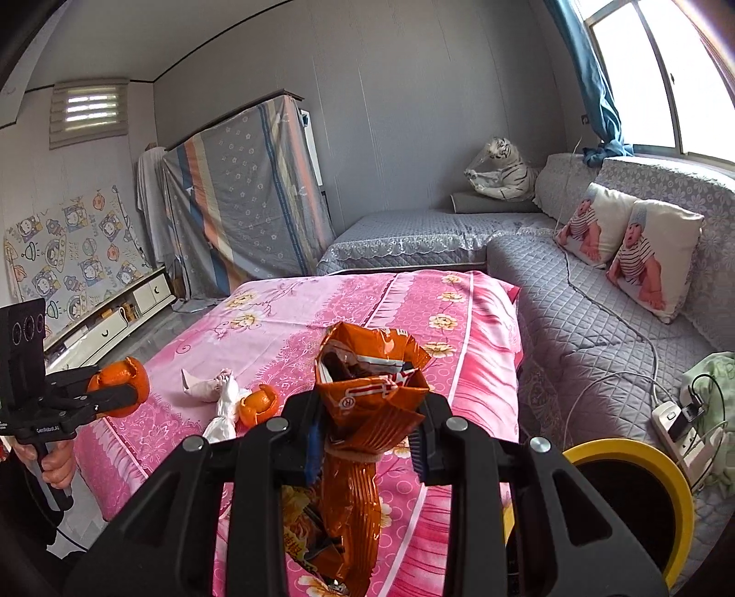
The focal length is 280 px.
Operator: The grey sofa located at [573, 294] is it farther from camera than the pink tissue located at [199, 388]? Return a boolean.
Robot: True
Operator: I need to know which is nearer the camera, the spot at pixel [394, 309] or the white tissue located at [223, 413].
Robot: The white tissue located at [223, 413]
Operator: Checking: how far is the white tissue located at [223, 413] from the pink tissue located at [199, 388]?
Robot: ~3.4 inches
